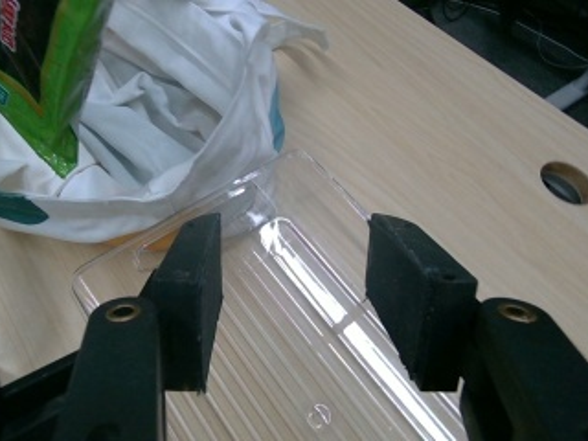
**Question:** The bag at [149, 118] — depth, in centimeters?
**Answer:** Close to 33.0 centimeters.

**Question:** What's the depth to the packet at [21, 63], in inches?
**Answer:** Around 5.9 inches.

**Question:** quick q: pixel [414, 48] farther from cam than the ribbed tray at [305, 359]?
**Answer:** yes

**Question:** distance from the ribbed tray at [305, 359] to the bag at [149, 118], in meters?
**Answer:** Looks like 0.231 meters.

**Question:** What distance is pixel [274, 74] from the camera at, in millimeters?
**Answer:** It's 288 millimeters away.

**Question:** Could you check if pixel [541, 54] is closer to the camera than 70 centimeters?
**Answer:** no

